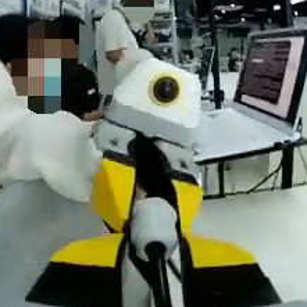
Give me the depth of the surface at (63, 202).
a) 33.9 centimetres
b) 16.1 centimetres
a
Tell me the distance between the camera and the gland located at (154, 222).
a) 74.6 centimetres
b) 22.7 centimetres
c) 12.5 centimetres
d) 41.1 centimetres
c
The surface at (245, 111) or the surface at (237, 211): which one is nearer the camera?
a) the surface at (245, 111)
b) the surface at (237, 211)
b
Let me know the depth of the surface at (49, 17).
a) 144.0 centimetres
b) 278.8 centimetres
b
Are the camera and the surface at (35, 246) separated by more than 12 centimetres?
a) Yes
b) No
a
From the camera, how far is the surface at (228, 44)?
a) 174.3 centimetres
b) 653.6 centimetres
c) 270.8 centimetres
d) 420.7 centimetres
d
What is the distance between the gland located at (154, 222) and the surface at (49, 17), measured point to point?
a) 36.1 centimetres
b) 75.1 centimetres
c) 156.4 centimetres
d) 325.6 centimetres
d
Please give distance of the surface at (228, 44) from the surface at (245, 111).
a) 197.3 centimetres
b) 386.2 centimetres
b
